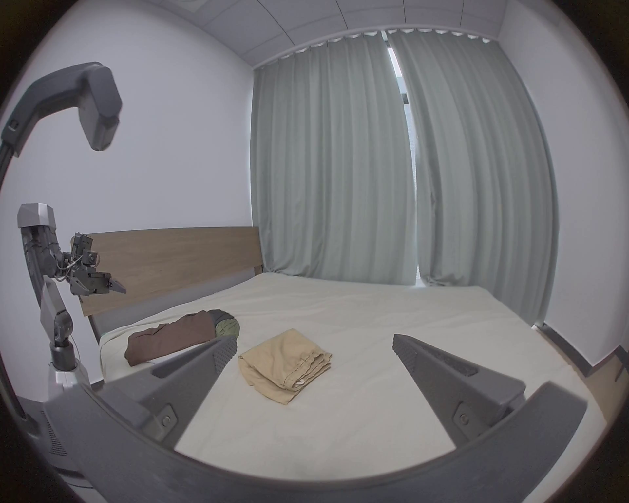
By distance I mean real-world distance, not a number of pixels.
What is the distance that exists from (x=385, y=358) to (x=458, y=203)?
117.4 centimetres

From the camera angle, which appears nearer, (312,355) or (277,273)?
(312,355)

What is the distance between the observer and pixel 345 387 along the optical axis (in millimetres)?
397

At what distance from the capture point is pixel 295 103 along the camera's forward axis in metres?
1.342

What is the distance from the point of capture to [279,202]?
5.165ft

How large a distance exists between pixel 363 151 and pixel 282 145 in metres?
0.775

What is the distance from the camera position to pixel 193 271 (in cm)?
102.5

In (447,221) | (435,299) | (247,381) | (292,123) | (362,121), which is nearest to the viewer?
(247,381)

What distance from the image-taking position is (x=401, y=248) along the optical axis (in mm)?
1221

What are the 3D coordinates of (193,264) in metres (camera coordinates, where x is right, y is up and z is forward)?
(-0.837, -0.087, 1.030)

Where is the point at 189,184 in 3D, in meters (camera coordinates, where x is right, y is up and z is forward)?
(-0.917, 0.500, 1.027)

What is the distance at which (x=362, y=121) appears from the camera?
1.157 m

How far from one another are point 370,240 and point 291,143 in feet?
3.723

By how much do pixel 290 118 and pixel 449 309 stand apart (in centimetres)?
198.6

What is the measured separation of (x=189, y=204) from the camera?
1.042m

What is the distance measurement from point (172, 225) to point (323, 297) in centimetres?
112.3

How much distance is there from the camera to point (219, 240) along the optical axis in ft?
4.074

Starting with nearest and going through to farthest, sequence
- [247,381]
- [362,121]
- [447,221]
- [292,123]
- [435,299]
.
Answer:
[247,381] → [435,299] → [447,221] → [362,121] → [292,123]

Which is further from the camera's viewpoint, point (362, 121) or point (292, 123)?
point (292, 123)

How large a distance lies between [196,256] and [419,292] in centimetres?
158.0

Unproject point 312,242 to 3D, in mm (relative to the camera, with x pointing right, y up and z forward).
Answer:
(-16, 85, 1485)

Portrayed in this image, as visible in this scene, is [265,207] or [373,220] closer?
[373,220]

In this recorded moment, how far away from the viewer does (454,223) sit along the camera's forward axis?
1.009 metres
